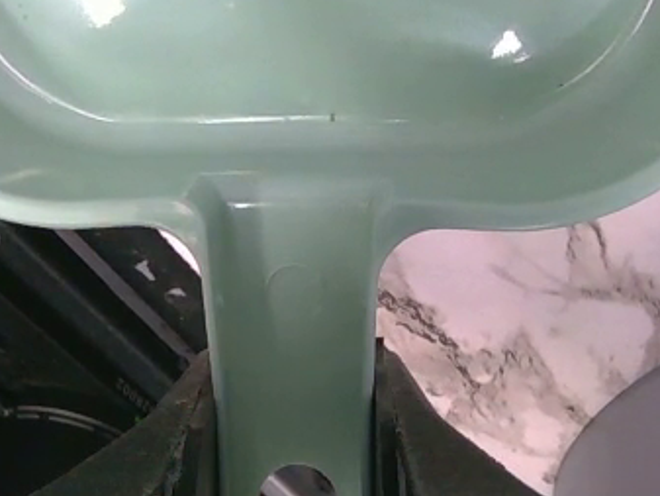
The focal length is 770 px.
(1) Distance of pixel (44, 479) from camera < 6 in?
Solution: No.
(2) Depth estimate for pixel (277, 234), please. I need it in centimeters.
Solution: 11.6
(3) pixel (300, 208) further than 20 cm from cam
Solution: No.
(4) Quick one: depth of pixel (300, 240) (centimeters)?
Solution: 11.6
